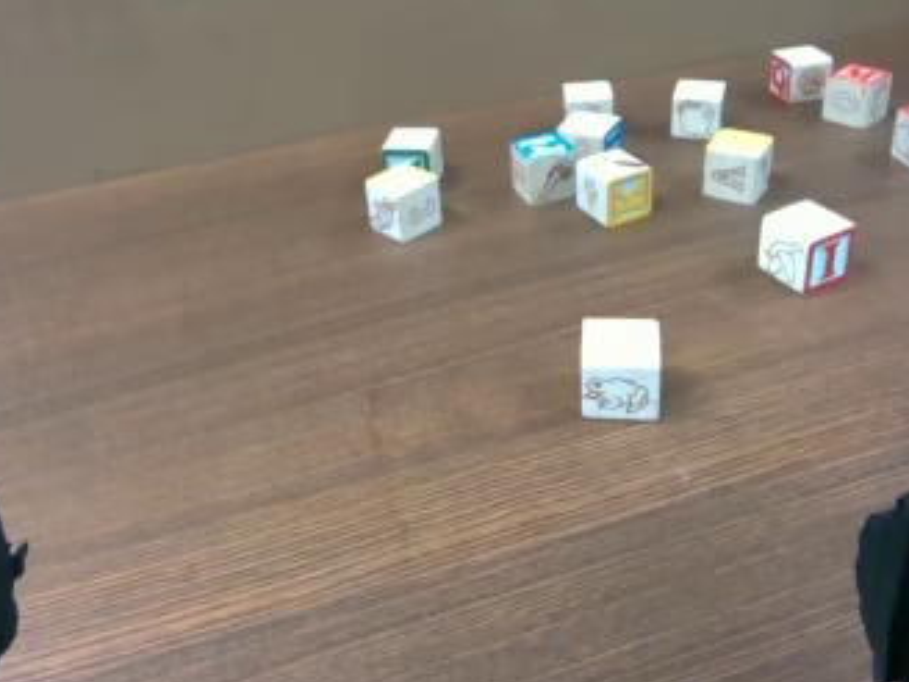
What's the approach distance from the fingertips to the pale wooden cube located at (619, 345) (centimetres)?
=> 23.0 cm
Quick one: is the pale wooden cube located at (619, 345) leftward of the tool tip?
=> No
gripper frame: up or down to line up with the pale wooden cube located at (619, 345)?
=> Down
